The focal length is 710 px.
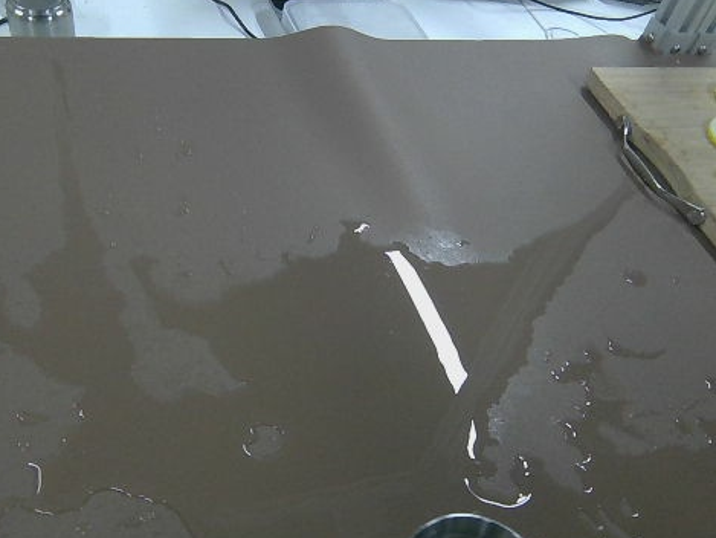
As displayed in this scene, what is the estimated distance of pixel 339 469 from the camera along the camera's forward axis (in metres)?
0.336

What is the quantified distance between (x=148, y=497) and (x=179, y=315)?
10.3 centimetres

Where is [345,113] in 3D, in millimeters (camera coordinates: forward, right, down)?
(532, -9, -115)

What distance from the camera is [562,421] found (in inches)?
14.97

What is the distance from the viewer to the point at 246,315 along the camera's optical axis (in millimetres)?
388

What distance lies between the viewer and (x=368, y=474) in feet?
1.107

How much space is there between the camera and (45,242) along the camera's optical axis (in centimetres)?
39.7

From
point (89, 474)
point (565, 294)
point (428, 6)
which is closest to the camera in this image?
point (89, 474)

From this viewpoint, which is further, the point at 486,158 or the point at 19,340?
the point at 486,158

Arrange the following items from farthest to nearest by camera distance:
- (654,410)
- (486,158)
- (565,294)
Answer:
(486,158), (565,294), (654,410)

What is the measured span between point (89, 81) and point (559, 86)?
1.247 ft

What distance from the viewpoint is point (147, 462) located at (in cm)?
32.1

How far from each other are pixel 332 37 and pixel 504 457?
377 millimetres

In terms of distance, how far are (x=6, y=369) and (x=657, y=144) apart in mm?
475

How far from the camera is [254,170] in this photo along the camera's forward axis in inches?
18.53

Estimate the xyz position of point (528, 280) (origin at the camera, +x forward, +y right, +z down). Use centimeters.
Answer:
(44.8, 10.8, 0.7)

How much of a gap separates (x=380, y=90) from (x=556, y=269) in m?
0.205

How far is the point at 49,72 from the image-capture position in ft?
1.641

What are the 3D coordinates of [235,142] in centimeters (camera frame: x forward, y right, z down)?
(48.5, -8.3, -8.6)

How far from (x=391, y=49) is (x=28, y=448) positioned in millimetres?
429

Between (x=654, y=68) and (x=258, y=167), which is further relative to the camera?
(x=654, y=68)

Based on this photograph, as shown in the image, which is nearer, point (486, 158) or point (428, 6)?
point (486, 158)

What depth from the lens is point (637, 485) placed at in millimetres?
361
